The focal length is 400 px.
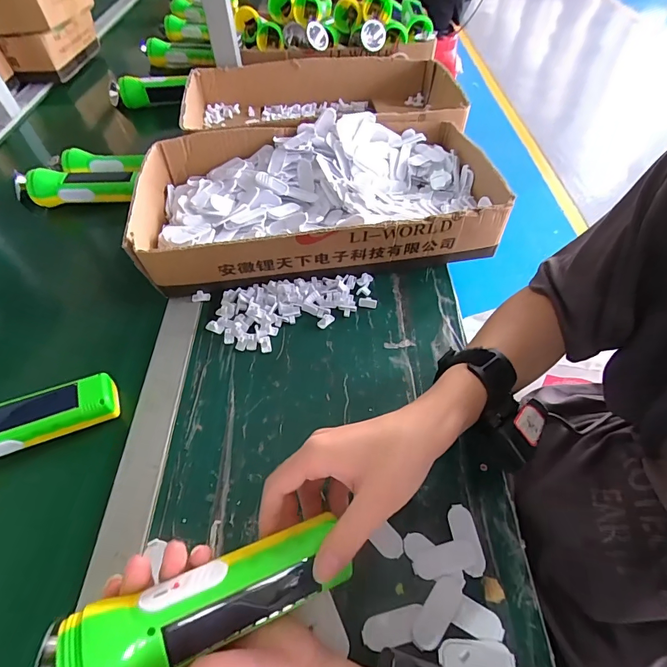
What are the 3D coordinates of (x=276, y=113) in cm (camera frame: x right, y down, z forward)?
(-10.4, -39.9, 71.7)

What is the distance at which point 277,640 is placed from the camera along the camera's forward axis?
0.238m

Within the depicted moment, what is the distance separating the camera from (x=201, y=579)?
9.16 inches

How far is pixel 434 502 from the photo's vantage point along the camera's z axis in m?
0.334

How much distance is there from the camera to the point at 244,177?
0.521m

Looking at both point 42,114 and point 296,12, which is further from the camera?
point 42,114

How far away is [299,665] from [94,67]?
1.223 m

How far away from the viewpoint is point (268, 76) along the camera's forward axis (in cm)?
70.2

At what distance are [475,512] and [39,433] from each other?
384 millimetres

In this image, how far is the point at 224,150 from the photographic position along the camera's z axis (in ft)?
1.824

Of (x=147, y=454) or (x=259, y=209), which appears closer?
(x=147, y=454)

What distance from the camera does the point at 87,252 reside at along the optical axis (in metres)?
0.959

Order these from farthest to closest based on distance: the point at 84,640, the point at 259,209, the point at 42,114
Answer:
the point at 42,114 > the point at 259,209 > the point at 84,640

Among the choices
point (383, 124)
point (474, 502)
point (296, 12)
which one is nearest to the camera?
point (474, 502)

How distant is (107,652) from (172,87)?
0.853 m

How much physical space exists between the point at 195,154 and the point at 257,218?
0.170 metres

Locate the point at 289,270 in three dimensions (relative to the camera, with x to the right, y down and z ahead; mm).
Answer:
(-51, -73, 455)

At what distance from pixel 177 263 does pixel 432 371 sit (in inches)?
11.35

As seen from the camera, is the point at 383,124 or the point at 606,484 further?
the point at 383,124

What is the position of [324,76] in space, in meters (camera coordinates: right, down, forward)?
(-0.016, -0.471, 0.728)

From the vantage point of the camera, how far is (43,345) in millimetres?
958

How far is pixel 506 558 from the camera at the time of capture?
0.308m

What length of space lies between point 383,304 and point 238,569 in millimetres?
307
